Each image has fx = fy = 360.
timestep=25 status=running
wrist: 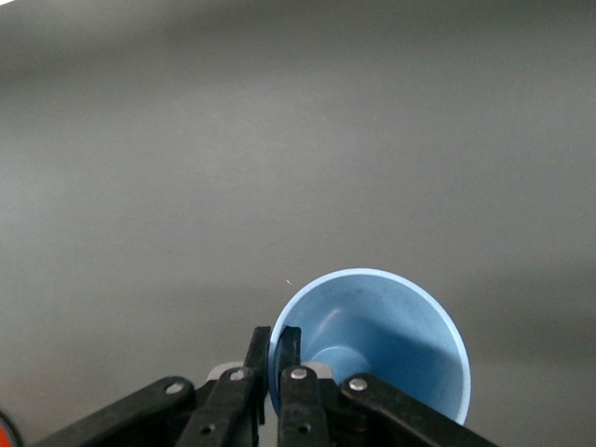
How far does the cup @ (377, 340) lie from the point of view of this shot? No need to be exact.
21 centimetres.
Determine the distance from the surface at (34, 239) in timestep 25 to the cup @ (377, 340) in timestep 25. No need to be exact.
66 centimetres.
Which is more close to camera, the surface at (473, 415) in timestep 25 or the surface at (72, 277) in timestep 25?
The surface at (473, 415) in timestep 25.
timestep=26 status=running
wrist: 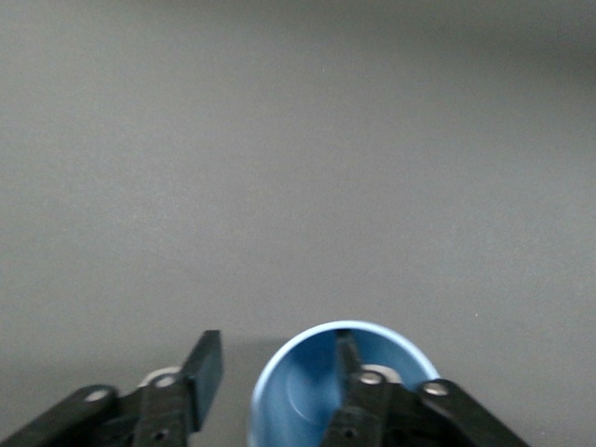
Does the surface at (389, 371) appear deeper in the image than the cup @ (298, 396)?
No.
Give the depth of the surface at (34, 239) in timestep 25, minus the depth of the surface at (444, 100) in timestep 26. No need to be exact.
34 centimetres.
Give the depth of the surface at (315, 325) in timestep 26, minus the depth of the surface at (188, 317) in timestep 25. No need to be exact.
-29 centimetres.
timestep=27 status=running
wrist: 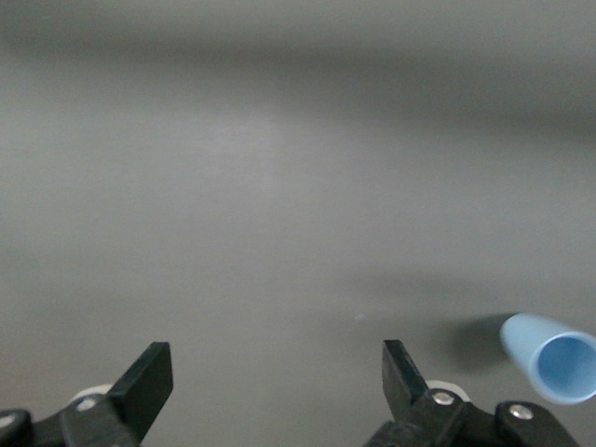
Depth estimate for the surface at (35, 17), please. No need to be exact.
53 centimetres.
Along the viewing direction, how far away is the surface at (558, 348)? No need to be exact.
46 centimetres.
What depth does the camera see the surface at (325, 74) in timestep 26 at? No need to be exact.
29 centimetres.
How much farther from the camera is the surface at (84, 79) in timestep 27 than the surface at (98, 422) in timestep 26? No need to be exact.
43 centimetres.
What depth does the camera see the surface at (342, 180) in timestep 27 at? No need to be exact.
50 centimetres.
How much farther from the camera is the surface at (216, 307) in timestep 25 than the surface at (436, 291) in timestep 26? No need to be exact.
27 centimetres.
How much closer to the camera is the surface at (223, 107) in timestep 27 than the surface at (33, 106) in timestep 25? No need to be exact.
8 centimetres.
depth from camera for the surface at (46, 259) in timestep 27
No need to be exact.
56 centimetres.
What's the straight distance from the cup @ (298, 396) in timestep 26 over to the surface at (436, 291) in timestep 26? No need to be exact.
12 centimetres.
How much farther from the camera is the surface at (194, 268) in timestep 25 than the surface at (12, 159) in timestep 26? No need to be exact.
26 centimetres.
